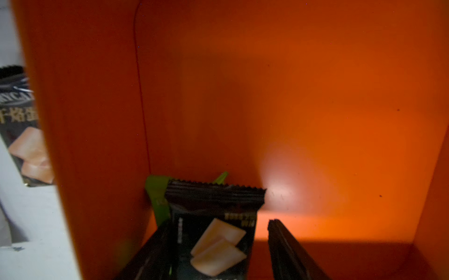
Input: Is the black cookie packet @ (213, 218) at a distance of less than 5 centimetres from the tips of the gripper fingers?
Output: Yep
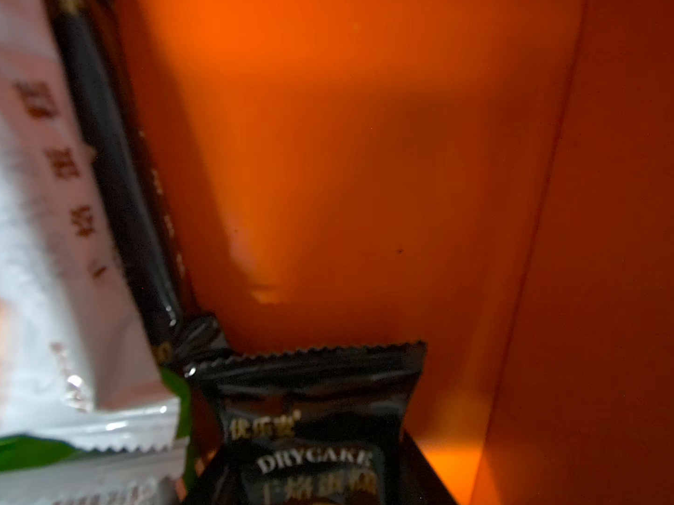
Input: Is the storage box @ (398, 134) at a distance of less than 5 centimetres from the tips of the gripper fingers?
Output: Nope
